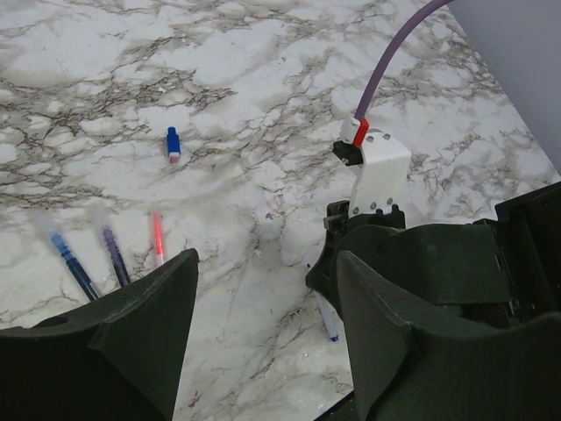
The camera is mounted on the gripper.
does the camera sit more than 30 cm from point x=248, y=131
Yep.
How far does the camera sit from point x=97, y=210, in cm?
It's roughly 32.8 cm from the lens.
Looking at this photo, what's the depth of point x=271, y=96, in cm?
Maybe 46.1 cm.
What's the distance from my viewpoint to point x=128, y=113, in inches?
Point x=128, y=113 sits about 14.9 in away.
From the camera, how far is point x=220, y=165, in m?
It's 0.398 m away.
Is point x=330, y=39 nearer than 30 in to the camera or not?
Yep.
